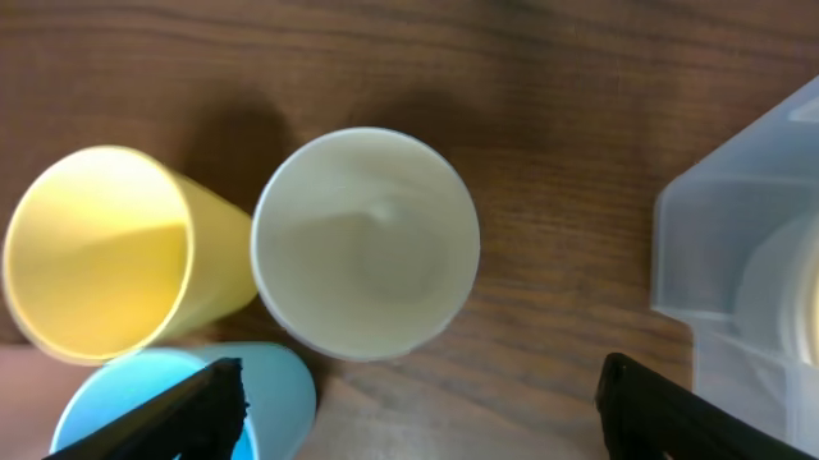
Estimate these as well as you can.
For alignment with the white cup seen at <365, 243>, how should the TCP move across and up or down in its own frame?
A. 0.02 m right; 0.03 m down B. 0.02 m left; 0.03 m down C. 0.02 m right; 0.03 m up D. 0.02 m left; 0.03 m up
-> B. 0.02 m left; 0.03 m down
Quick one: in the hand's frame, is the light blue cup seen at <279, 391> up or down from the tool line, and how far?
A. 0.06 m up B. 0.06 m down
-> B. 0.06 m down
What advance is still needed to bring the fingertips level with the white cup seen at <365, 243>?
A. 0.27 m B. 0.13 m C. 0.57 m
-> B. 0.13 m
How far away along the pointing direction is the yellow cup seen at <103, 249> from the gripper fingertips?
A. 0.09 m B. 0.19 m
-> A. 0.09 m
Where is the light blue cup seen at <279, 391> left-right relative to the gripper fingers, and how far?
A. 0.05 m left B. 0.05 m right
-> A. 0.05 m left
